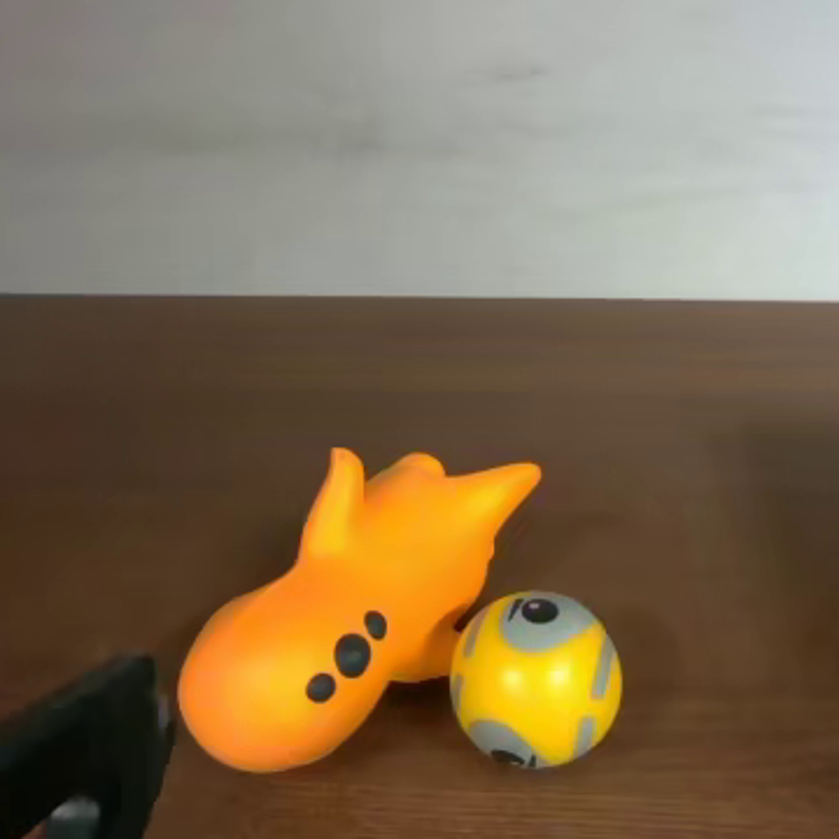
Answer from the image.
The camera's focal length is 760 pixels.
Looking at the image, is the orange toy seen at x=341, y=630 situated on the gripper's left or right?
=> left
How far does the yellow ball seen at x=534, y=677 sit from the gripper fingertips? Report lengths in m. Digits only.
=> 0.147
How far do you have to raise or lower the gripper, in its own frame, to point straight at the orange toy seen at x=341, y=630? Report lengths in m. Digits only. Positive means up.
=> -0.099
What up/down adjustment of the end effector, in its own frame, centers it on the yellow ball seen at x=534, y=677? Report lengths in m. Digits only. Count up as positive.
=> -0.102
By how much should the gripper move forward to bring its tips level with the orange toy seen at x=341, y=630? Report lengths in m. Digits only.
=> 0.123
